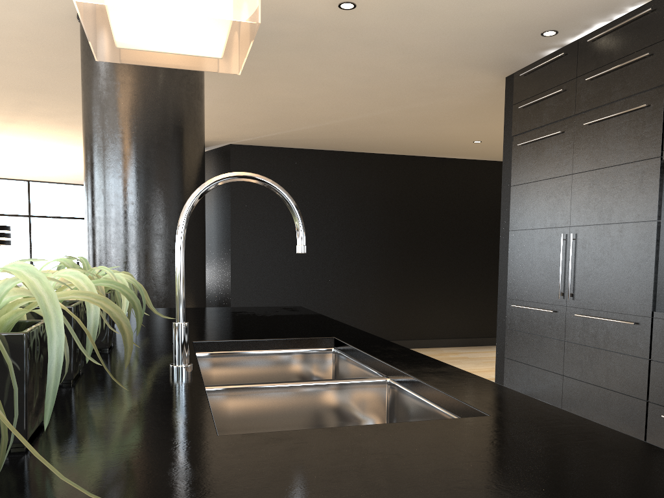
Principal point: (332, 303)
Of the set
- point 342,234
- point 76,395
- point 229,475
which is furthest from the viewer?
point 342,234

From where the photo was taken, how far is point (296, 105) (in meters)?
5.43

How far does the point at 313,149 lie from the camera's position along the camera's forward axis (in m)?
7.63

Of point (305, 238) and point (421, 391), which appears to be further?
point (305, 238)

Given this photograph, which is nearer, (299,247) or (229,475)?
(229,475)

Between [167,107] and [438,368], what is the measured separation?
9.61 ft

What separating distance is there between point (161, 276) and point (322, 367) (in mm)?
2143

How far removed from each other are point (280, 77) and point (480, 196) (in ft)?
15.0

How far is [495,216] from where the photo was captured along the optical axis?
8.44 metres

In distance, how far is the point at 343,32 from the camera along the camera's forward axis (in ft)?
11.9

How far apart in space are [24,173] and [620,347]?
10.3 m

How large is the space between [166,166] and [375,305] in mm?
4856

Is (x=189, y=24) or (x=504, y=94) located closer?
(x=189, y=24)

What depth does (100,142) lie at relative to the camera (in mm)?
3381

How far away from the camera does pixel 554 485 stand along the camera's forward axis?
2.05 feet

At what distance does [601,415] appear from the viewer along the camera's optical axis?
3522 millimetres

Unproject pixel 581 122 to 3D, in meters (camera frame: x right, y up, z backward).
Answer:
(1.60, 1.16, -3.66)

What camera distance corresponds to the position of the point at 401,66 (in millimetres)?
4285

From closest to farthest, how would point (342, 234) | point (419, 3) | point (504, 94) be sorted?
1. point (419, 3)
2. point (504, 94)
3. point (342, 234)

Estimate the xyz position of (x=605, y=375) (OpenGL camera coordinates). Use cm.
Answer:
(167, -44, -348)

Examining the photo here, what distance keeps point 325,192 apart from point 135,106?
14.6 feet

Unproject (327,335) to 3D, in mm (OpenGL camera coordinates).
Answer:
(-15, -99, -1781)

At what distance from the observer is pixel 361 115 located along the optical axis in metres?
5.80
